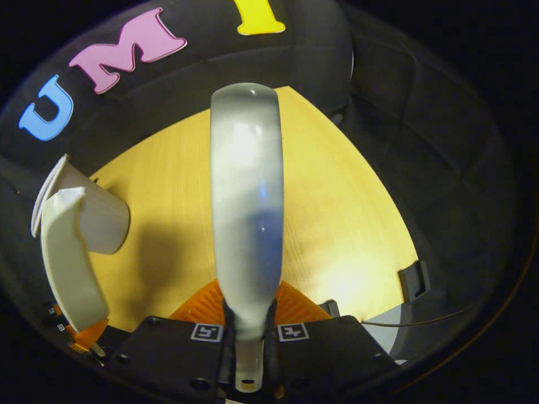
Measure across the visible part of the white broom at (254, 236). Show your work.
Real size ≈ 3.7 cm
Edges: (213, 238), (281, 236)
Apparent size = √((281 − 213)² + (238 − 236)²) = 68 px
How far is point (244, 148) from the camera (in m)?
0.08
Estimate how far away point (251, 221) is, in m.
0.09
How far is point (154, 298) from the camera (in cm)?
29.7
